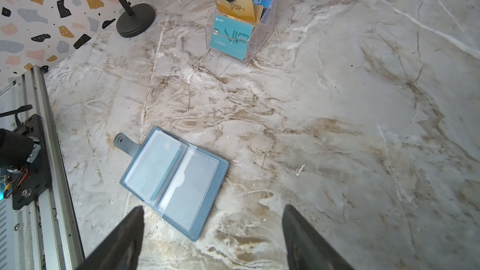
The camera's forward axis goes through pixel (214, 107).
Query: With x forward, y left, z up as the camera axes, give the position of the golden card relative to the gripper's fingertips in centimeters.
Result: (25.2, -4.1, 22.9)
